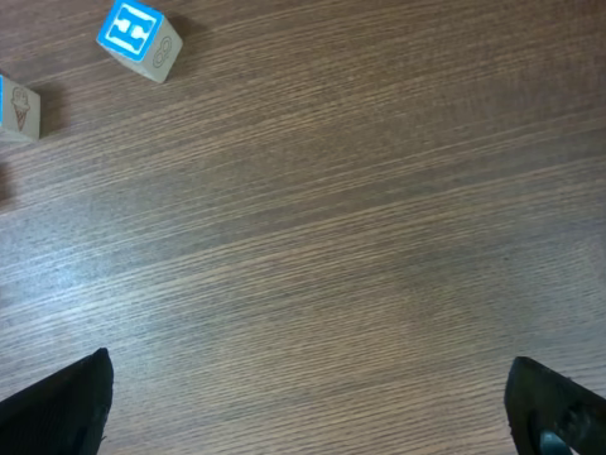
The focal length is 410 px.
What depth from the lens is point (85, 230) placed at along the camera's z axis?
10.01 inches

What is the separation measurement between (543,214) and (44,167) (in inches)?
12.00

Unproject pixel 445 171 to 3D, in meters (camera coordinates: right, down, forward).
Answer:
(0.084, -0.033, 0.239)

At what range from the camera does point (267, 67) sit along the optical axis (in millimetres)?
251

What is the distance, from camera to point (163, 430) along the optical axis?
24.3 cm

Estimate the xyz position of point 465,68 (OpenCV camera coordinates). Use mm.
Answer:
(97, -95, 242)

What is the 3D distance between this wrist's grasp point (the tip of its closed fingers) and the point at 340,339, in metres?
0.148

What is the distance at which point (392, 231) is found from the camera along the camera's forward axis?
240mm

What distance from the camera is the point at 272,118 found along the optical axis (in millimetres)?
249

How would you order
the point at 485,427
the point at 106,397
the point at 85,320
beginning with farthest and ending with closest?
the point at 85,320 > the point at 485,427 > the point at 106,397

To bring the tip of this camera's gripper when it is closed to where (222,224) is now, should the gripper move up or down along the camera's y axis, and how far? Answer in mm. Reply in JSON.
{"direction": "up", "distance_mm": 36}

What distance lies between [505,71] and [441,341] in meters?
0.164

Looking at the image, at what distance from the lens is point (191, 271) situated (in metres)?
0.248

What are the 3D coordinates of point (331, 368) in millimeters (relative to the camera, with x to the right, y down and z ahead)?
(17, 82, 238)

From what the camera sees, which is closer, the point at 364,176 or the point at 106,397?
the point at 106,397

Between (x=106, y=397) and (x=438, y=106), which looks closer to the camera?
(x=106, y=397)

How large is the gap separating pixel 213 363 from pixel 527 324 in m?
0.183

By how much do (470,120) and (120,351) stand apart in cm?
25.1

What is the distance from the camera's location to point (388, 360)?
23.5 centimetres

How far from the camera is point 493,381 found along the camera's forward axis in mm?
230

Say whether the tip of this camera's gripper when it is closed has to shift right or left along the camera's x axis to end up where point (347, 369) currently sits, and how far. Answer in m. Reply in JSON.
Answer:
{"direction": "right", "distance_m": 0.025}

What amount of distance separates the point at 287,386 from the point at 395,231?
0.110m

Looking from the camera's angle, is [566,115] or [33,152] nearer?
[566,115]

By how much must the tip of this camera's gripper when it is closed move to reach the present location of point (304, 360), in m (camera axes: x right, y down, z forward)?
(0.000, 0.043, 0.144)

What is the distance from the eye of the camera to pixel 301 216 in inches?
9.62

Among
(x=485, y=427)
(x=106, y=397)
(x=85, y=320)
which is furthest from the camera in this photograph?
(x=85, y=320)

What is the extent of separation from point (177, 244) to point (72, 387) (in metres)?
0.173
